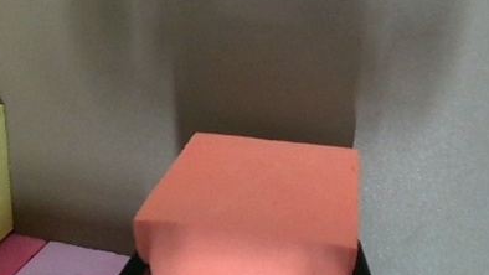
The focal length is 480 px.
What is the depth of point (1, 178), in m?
0.211
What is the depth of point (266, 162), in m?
0.163
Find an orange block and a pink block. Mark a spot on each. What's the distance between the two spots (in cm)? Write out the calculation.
Orange block: pixel (246, 229), depth: about 12.7 cm
Pink block: pixel (61, 269), depth: about 20.8 cm
Offset in the image plane: about 9.6 cm
Depth offset = 20.8 - 12.7 = 8.1 cm
Straight-line distance = sqrt(offset in the image plane^2 + depth offset^2) = sqrt(9.6^2 + 8.1^2) = 12.6 cm
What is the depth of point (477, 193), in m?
0.188
